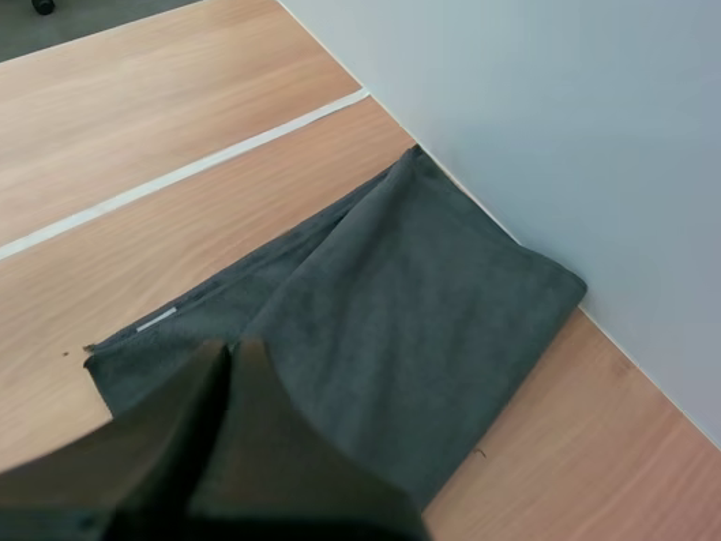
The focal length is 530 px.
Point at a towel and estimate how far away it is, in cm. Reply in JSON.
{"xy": [400, 311], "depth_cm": 41.5}
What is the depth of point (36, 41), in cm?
155.2
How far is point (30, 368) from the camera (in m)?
0.369
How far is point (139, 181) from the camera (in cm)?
46.6
